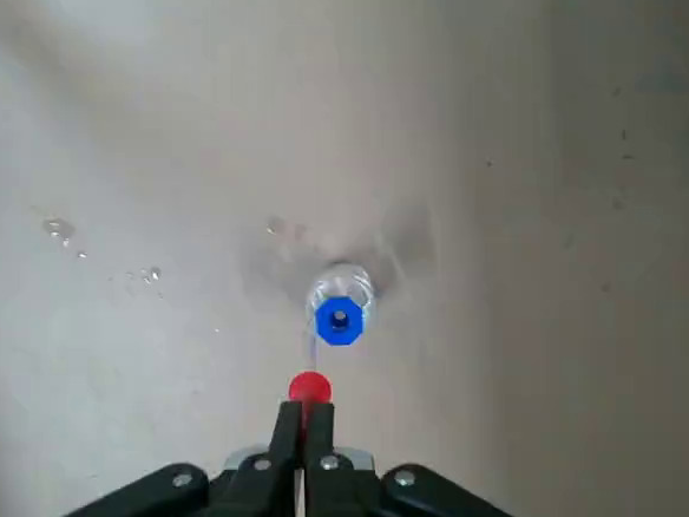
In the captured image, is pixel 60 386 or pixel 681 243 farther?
pixel 60 386

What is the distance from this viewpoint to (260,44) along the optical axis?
0.400 meters

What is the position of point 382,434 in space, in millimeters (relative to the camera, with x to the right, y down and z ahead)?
(37, 173, 445)

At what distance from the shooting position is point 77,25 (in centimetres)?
40.3

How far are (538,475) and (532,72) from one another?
377 millimetres

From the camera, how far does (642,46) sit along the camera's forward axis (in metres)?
0.391

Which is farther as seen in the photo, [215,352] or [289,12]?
[215,352]

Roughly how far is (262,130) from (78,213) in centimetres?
19.3

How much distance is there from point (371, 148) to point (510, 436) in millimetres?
305

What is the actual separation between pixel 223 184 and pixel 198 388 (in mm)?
201

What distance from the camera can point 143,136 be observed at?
0.414 m

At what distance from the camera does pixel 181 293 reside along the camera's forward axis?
0.433m

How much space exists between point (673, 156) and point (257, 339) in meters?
0.407

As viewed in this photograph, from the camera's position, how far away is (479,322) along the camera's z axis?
1.403ft

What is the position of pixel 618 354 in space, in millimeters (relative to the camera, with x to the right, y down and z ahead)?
(256, 90, 428)

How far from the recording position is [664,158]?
403 mm

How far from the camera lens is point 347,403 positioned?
0.442 meters

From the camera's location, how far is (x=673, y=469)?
440 millimetres

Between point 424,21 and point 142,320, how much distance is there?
37.6 cm

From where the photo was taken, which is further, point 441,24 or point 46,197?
point 46,197

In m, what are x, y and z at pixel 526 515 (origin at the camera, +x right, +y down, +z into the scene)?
(0.181, 0.255, 0.451)
